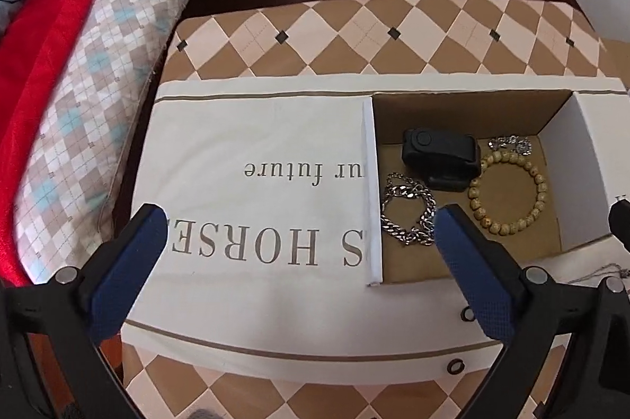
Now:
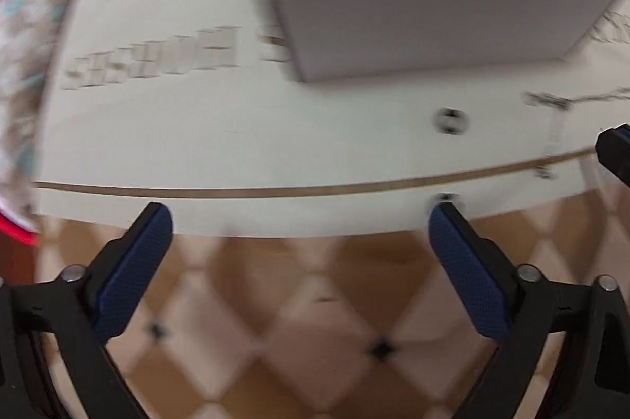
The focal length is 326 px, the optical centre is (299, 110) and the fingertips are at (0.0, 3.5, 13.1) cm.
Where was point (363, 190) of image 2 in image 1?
[405, 358]
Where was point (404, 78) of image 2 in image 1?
[445, 284]
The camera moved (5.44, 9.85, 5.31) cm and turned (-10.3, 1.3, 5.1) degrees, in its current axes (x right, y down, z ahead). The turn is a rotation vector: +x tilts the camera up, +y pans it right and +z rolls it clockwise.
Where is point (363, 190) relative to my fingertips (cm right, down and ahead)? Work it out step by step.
In image 1: (405, 358)
Lens distortion: too large to triangulate
Depth ≈ 15.2 cm
Right of the camera ≈ 3.1 cm
Down from the camera ≈ 3.9 cm
Offset = (right, down, depth) - fingertips = (3.1, 3.9, 15.2) - (0.0, 3.5, 13.1) = (3.1, 0.4, 2.1) cm
Between the fingers? no
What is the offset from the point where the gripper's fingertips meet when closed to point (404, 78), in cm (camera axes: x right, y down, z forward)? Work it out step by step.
In image 1: (445, 284)
Lens distortion: too large to triangulate
Depth ≈ 16.8 cm
Right of the camera ≈ 5.6 cm
Down from the camera ≈ -1.7 cm
Offset = (right, down, depth) - fingertips = (5.6, -1.7, 16.8) - (0.0, 3.5, 13.1) = (5.6, -5.2, 3.7) cm
Between the fingers? no
